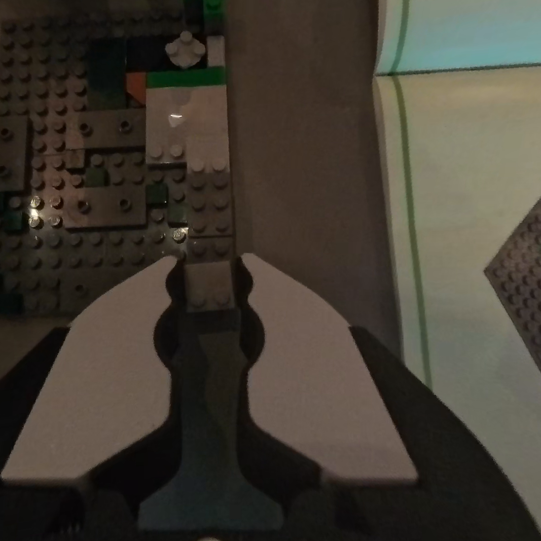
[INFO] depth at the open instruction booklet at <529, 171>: 6.6 in.
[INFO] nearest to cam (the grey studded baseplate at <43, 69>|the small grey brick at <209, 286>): The small grey brick.
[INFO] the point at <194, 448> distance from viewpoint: 5.4 in.
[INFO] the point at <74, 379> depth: 2.9 in.
